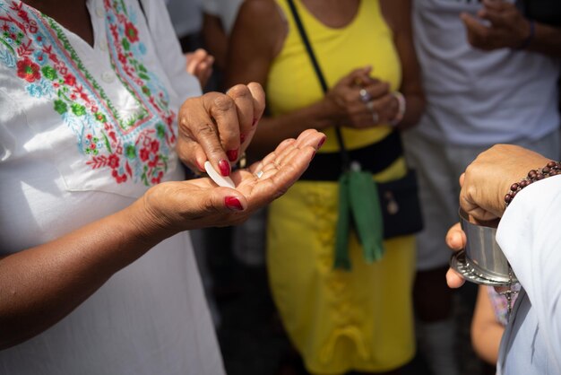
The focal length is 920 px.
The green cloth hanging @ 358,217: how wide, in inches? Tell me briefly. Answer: Edge to edge, the green cloth hanging @ 358,217 spans 2.7 inches.
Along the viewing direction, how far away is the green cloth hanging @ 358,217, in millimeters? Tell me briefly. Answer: The green cloth hanging @ 358,217 sits 1485 millimeters from the camera.
